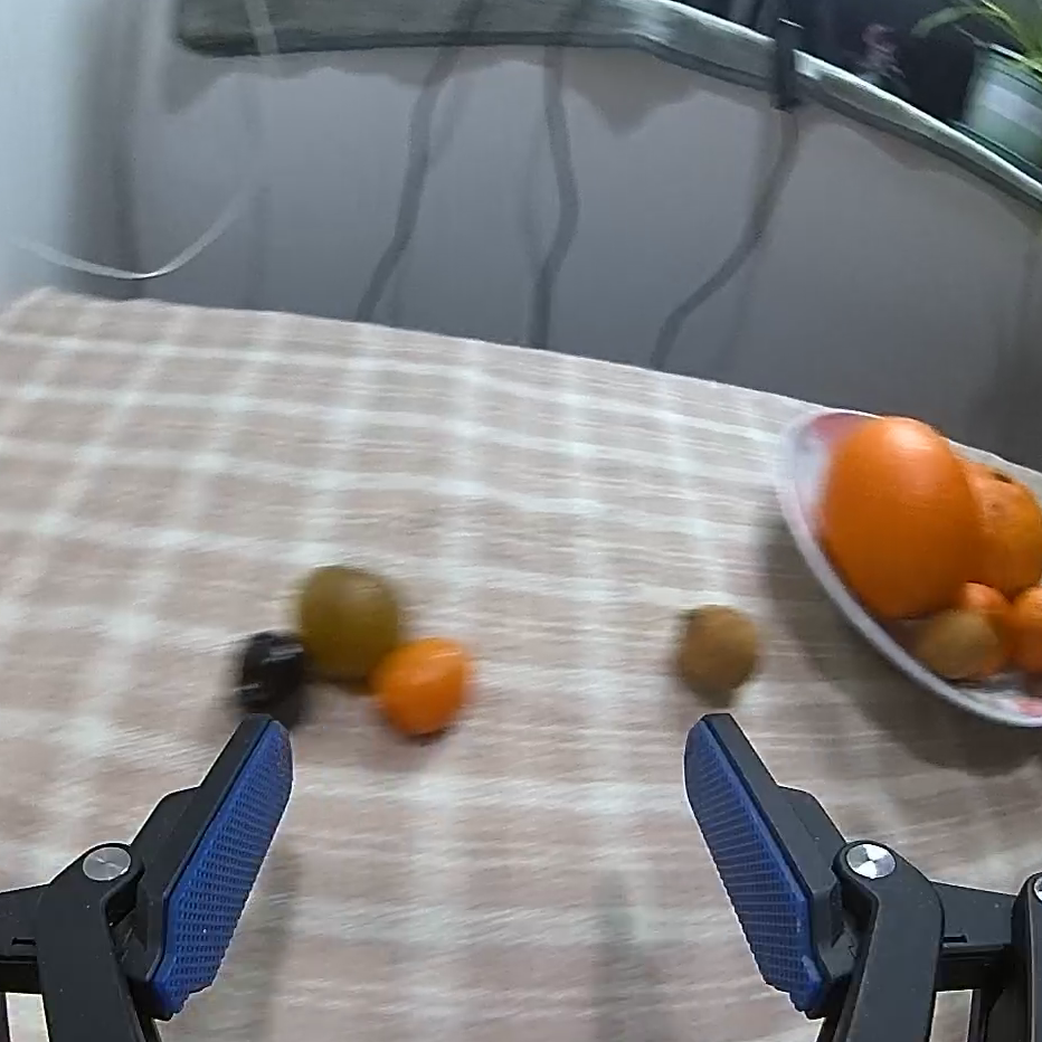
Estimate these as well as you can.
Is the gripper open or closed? Wide open
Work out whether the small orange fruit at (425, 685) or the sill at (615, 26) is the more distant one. the sill
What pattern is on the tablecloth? Checked plaid
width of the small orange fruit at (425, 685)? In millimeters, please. 30 mm
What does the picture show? An open gripper with blue pads faces a cloth-covered table with a few small round items and a dish of orange and brown fruit.
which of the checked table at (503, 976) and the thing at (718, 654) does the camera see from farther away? the thing at (718, 654)
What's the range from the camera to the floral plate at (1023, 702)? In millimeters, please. 201 mm
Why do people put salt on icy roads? Salt lowers the freezing point of water, which helps melt the ice.
